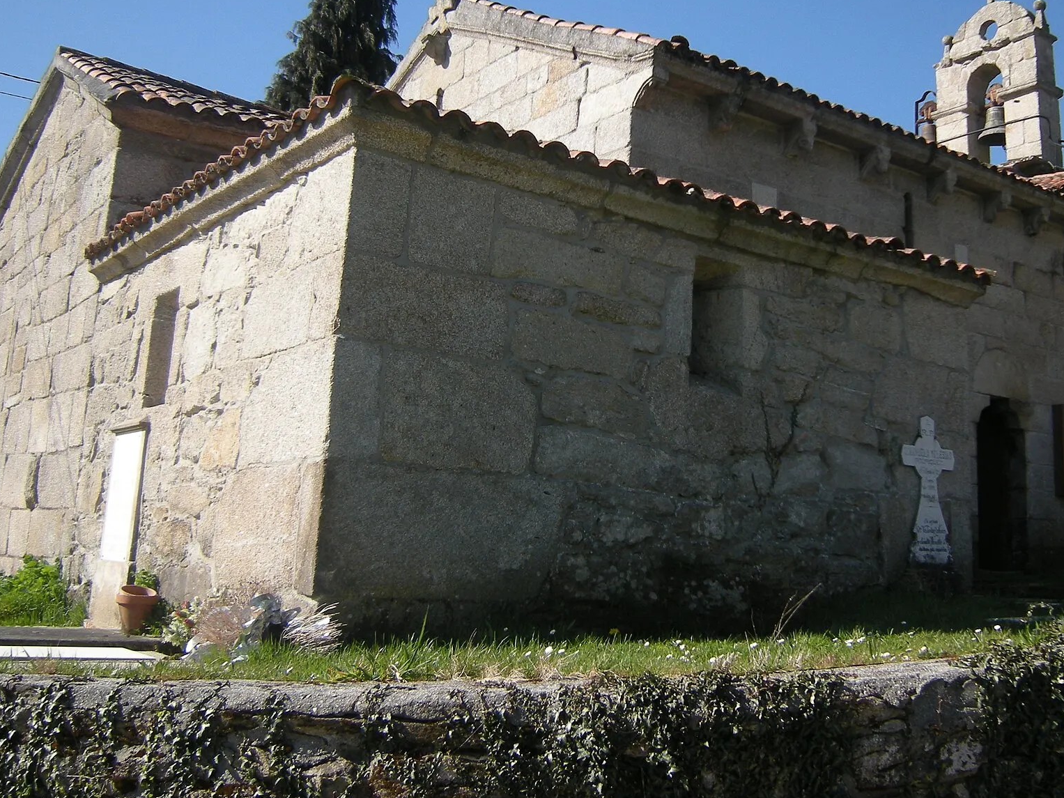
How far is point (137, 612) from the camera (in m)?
5.879
